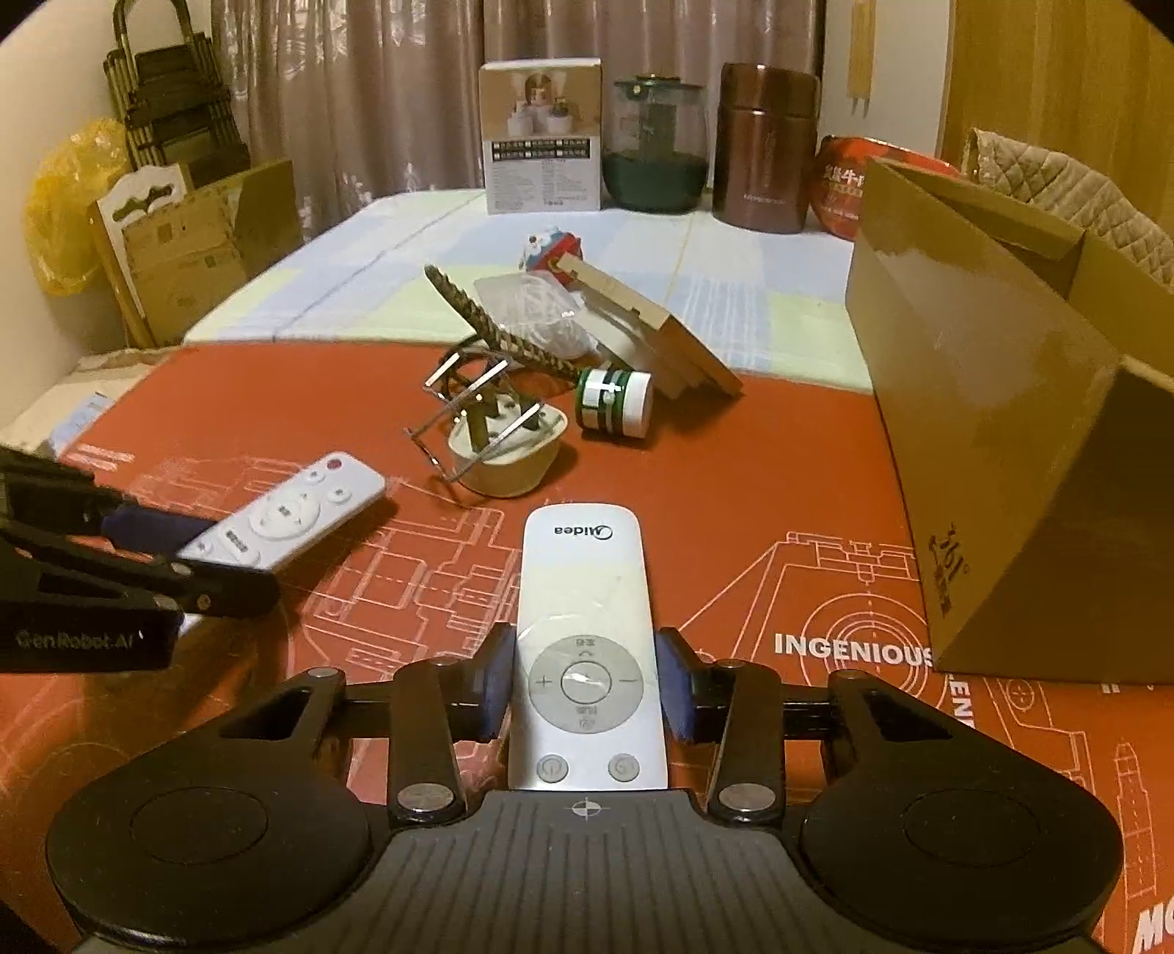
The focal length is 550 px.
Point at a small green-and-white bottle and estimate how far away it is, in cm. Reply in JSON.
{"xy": [615, 402], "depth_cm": 25.1}
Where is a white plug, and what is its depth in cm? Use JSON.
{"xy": [507, 452], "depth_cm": 23.2}
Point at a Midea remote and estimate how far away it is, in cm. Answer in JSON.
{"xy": [584, 646], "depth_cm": 13.7}
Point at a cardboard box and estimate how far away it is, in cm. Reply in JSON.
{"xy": [1028, 456], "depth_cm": 12.0}
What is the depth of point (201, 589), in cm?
13.3
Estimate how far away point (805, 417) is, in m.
0.282
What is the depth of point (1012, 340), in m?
0.128
